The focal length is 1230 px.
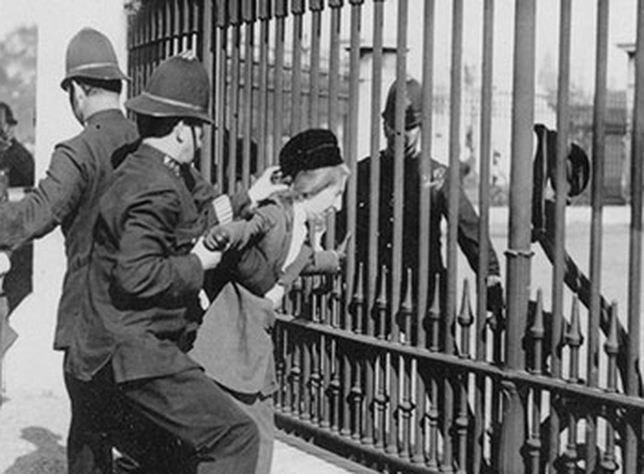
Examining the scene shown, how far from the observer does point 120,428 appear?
4.41 m

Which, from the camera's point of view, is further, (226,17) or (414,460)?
(226,17)

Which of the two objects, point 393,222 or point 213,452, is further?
point 393,222

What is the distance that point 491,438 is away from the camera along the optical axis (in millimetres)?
4626

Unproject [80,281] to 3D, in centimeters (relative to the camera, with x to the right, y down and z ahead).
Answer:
(-93, 17, 472)

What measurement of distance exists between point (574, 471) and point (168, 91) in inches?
75.7

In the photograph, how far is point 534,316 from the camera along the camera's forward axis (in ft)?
14.4

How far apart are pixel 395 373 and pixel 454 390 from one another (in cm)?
35

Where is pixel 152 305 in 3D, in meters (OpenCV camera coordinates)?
(-0.57, 0.23, 4.14)

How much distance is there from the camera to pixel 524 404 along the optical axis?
4.42 metres

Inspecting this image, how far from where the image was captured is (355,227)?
5.37 meters

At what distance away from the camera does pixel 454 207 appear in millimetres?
4715

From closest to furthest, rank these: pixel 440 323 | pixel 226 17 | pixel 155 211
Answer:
pixel 155 211 < pixel 440 323 < pixel 226 17

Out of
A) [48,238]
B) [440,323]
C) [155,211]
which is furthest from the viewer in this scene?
[48,238]

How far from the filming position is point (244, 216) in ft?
15.3

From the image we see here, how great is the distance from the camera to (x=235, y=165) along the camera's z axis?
20.3ft

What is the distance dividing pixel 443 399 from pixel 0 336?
11.3 ft

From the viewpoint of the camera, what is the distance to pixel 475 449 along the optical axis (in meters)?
4.70

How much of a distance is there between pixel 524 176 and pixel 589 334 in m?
0.64

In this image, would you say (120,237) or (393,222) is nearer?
(120,237)

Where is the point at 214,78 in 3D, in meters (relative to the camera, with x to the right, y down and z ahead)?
(-0.56, -0.83, 6.41)

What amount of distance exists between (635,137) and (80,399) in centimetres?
216

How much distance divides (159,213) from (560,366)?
148cm
